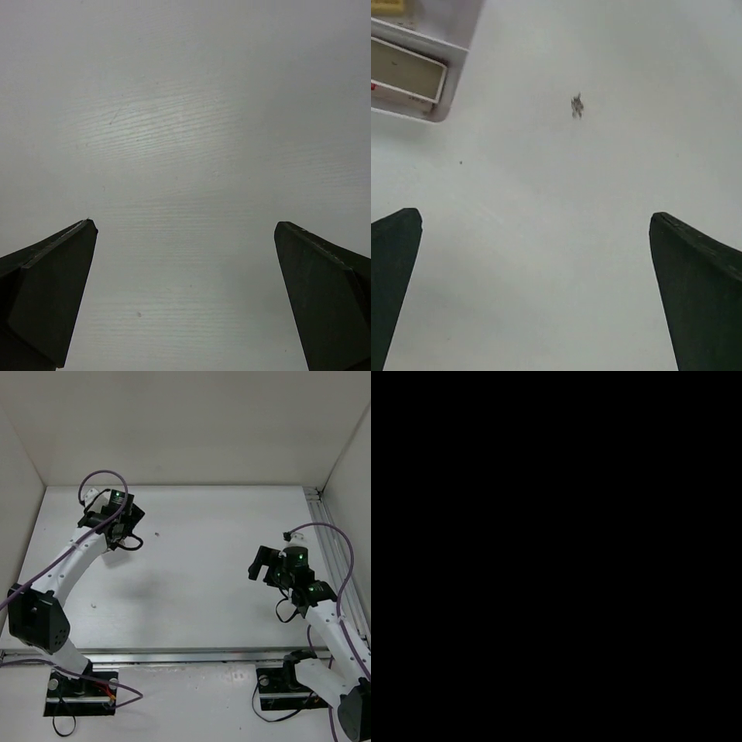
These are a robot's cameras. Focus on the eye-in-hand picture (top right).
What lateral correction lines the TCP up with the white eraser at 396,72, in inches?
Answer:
left: 3.7 inches
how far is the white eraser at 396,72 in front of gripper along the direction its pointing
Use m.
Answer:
approximately 0.126 metres
